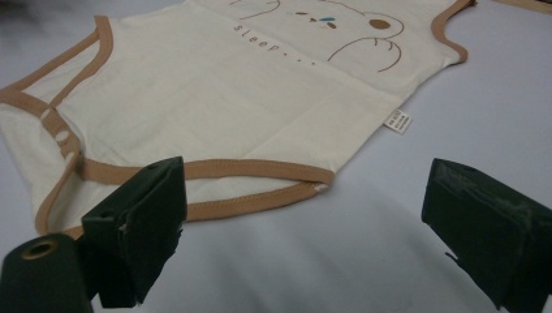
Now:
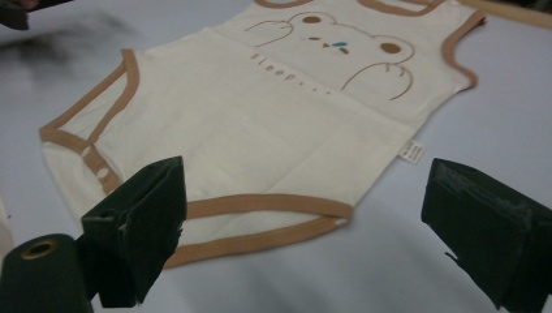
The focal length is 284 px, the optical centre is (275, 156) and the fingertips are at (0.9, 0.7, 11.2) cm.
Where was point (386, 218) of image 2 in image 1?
[369, 185]
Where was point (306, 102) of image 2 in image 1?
[290, 72]
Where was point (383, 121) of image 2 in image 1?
[369, 91]
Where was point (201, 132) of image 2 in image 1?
[175, 98]
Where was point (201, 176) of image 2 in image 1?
[170, 141]
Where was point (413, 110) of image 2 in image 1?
[401, 81]
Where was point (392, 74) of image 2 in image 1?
[381, 48]
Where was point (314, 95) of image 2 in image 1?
[298, 66]
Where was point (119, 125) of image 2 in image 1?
[85, 90]
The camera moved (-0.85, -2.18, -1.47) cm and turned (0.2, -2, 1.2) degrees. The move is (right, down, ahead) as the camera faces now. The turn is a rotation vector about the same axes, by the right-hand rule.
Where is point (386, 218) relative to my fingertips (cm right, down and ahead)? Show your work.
Same point in image 1: (369, 185)
Lens distortion: small
Corrected for the turn = (369, 185) rotated by (-0.2, 2, -1.2) degrees = (381, 184)
Disparity in y = 184 - 218 = -34 px
Pixels from centre = 184 - 156 = 28 px
Depth = (focal length × move down - pixels from centre × move ahead) / disparity = (284 × (-2.18) - 28 × (-1.47)) / (-34) = (-619.12 - (-41.16)) / (-34) = -577.96 / (-34) = 17.0 cm
Right of the camera = (x - centre x) × depth / focal length = (386 - 275) × 17.0 / 284 = 6.6 cm
Down from the camera = (y - centre y) × depth / focal length = (218 - 156) × 17.0 / 284 = 3.7 cm
From the fingertips = (right, down, depth) - fingertips = (6.6, 3.7, 17.0) - (0.9, 0.7, 11.2) = (5.7, 3.0, 5.8) cm
Between the fingers? no
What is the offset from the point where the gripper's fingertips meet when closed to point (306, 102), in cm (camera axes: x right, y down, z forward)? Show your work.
Same point in image 1: (290, 72)
Lens distortion: small
Corrected for the turn = (290, 72) rotated by (-0.2, 2, -1.2) degrees = (298, 72)
Disparity in y = 72 - 102 = -30 px
Pixels from centre = 72 - 156 = -84 px
Depth = (focal length × move down - pixels from centre × move ahead) / disparity = (284 × (-2.18) - (-84) × (-1.47)) / (-30) = (-619.12 - 123.48) / (-30) = -742.6 / (-30) = 24.8 cm
Right of the camera = (x - centre x) × depth / focal length = (306 - 275) × 24.8 / 284 = 2.7 cm
Down from the camera = (y - centre y) × depth / focal length = (102 - 156) × 24.8 / 284 = -4.7 cm
From the fingertips = (right, down, depth) - fingertips = (2.7, -4.7, 24.8) - (0.9, 0.7, 11.2) = (1.8, -5.4, 13.6) cm
Between the fingers? no
